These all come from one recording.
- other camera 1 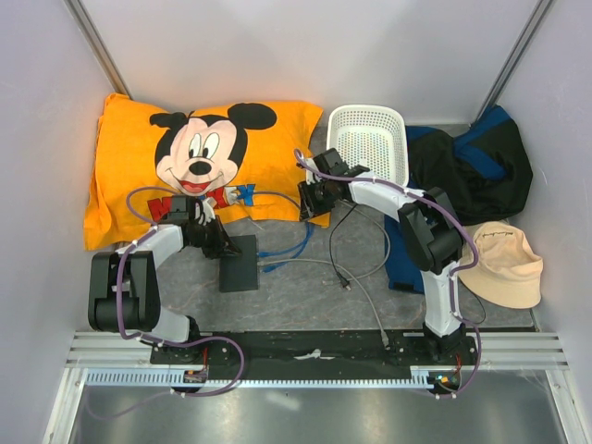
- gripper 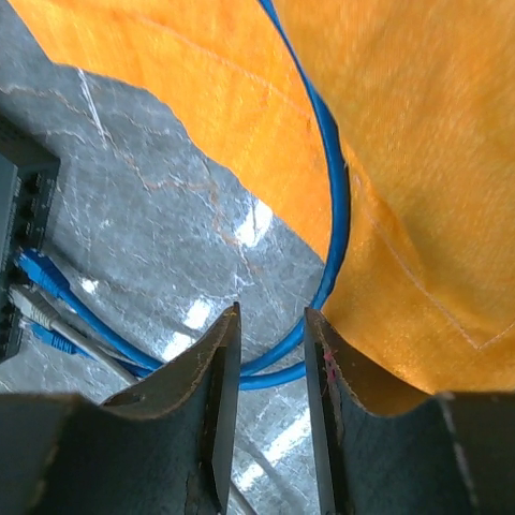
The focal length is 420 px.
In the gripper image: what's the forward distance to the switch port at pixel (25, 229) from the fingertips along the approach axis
0.082 metres
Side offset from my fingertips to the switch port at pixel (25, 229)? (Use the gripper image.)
left 0.137 metres
